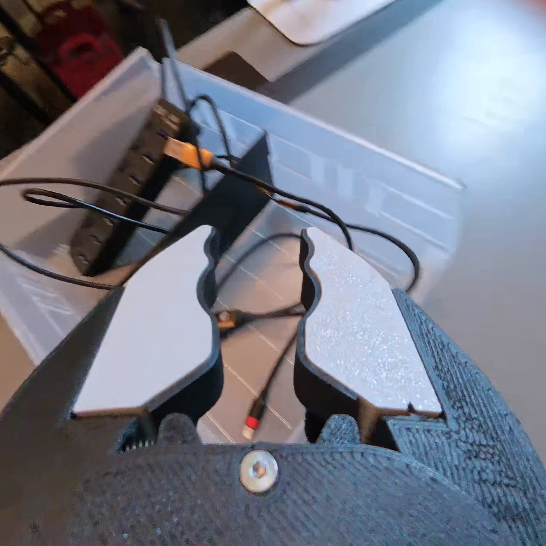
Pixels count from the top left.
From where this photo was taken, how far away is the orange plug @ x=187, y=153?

216 mm.

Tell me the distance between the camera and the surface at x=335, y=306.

89 mm.

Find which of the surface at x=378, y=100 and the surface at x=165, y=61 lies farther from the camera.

The surface at x=378, y=100.

